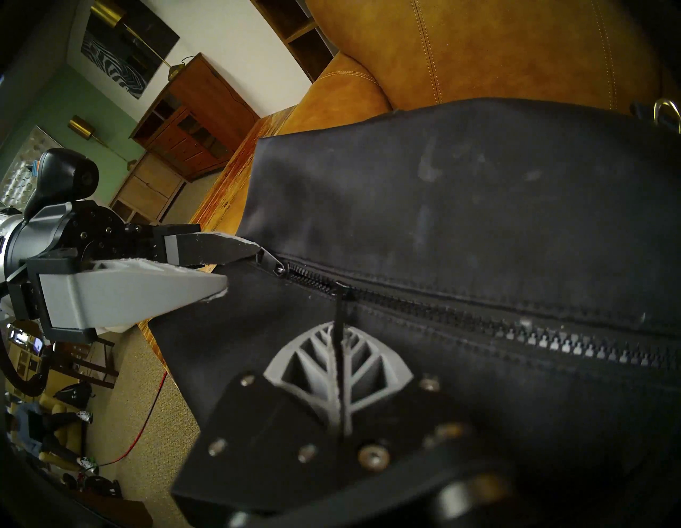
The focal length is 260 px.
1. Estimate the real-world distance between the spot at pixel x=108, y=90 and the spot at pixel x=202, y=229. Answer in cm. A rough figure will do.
approximately 356 cm
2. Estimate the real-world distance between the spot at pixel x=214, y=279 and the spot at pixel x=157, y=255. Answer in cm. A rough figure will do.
approximately 12 cm
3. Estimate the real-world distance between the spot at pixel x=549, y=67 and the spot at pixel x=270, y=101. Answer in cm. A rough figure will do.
approximately 224 cm
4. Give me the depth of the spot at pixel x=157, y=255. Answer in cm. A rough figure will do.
approximately 20 cm
